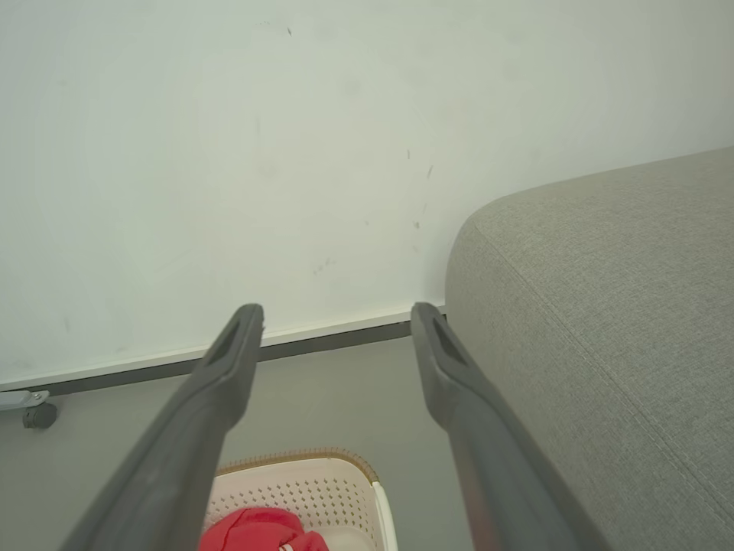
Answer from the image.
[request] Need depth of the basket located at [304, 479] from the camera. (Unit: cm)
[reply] I'd say 44.9 centimeters.
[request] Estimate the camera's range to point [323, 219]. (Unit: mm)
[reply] About 662 millimeters.
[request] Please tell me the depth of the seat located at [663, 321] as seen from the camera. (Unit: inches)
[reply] About 10.6 inches.
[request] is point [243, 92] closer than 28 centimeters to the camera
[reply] no
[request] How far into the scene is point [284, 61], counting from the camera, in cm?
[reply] 55.1 centimeters, roughly.
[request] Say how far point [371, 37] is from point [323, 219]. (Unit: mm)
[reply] Close to 278 millimeters.
